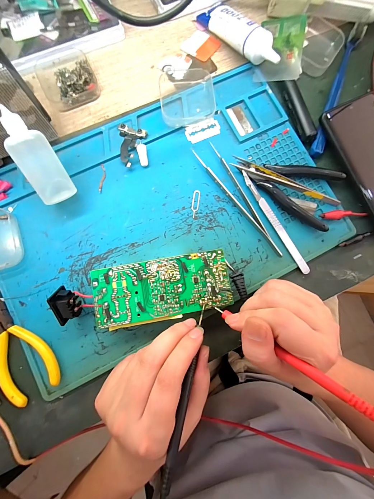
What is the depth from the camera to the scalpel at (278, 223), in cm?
24.8
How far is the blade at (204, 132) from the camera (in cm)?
26.2
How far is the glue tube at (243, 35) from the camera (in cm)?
26.7
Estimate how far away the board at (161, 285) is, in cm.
22.4
